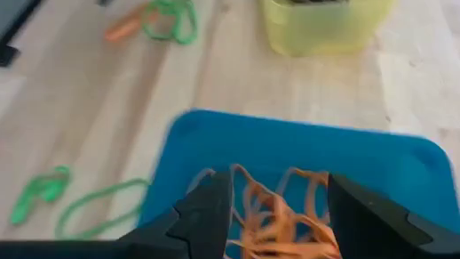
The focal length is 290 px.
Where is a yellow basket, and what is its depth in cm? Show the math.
Position in the image: (326, 28)
Edges: (264, 13), (387, 13)
Size in pixels = 387 - 264 = 123 px
Actual size ≈ 12.2 cm
Distance from the camera = focal length × actual size / size in pixels = 290 × 12.2 / 123 = 28.8 cm
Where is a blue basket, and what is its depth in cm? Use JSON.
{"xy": [397, 163], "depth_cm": 20.4}
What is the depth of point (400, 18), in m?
0.355
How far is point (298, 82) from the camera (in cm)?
30.1
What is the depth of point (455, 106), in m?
0.285
